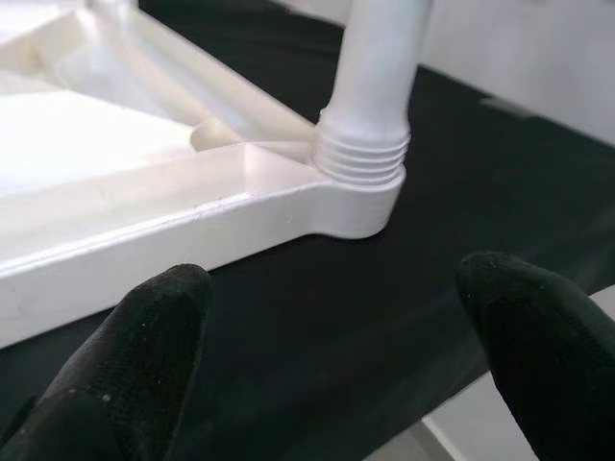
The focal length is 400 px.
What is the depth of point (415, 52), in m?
0.19
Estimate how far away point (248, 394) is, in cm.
14.7
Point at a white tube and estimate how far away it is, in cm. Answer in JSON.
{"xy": [361, 129], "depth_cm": 20.2}
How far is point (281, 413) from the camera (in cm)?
14.9
